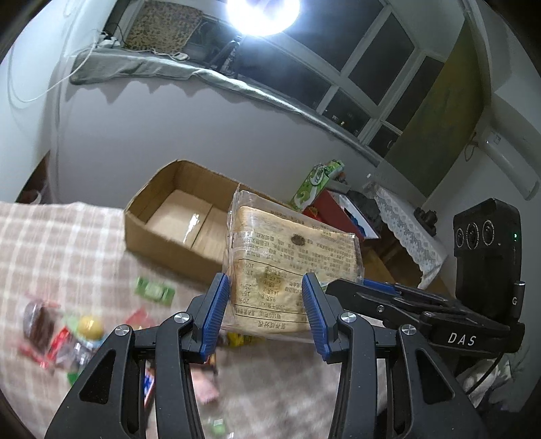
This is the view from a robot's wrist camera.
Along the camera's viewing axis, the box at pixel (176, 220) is 0.300 m out.
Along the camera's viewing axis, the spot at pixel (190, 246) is 0.281 m out.
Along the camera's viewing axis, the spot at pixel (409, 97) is 1.533 m out.
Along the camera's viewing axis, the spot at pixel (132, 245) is 0.220 m out.
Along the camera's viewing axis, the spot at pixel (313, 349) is 0.251 m out.
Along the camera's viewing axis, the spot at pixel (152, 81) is 0.429 m out.
